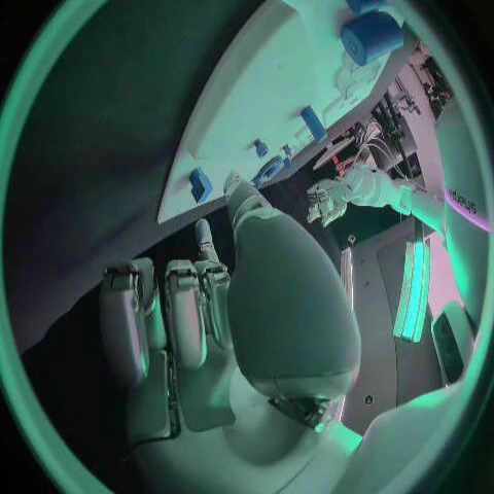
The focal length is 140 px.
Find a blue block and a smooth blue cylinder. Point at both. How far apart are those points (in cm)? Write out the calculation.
Blue block: at (201, 185), depth: about 13.5 cm
Smooth blue cylinder: at (318, 131), depth: about 12.7 cm
Difference across the image: about 14.4 cm
Depth difference = 13.5 - 12.7 = 0.8 cm
Distance = sqrt(difference across the image^2 + depth difference^2) = sqrt(14.4^2 + 0.8^2) = 14.4 cm
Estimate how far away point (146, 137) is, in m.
0.07
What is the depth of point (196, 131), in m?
0.08
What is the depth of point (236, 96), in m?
0.07
